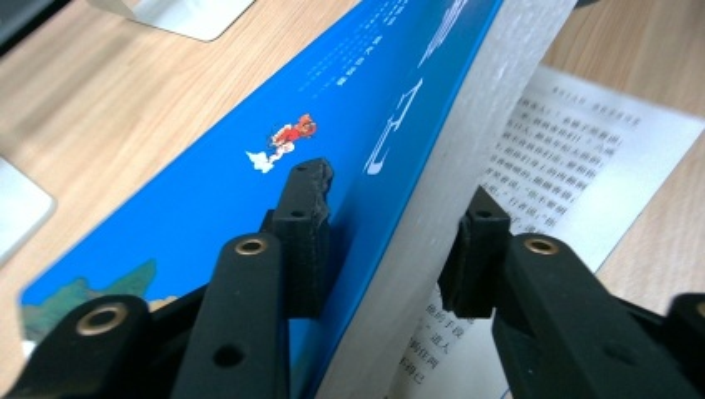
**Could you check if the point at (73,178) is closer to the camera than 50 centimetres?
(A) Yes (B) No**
A

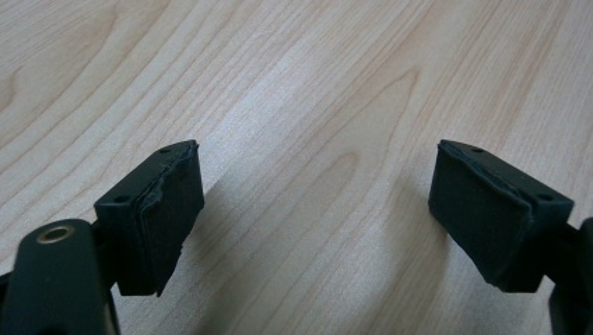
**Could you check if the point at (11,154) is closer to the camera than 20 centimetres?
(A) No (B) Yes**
B

